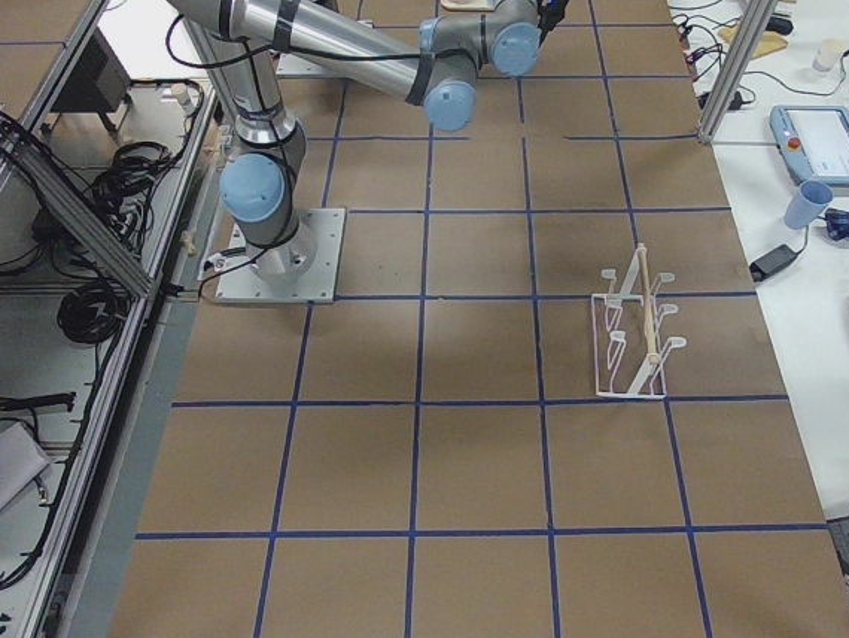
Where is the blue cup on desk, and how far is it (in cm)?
(811, 199), 130.2 cm
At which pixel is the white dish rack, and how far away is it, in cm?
(633, 352), 110.7 cm
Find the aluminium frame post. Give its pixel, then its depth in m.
(760, 8), 1.109 m
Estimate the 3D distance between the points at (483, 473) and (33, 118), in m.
1.511
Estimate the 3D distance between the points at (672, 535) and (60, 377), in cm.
192.0
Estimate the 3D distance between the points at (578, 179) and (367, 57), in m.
0.698
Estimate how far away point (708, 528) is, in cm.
94.2
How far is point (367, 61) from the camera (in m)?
0.784
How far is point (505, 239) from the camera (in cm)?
125.6
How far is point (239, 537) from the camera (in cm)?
94.4
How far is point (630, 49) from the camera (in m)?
1.594
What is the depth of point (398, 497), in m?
0.976
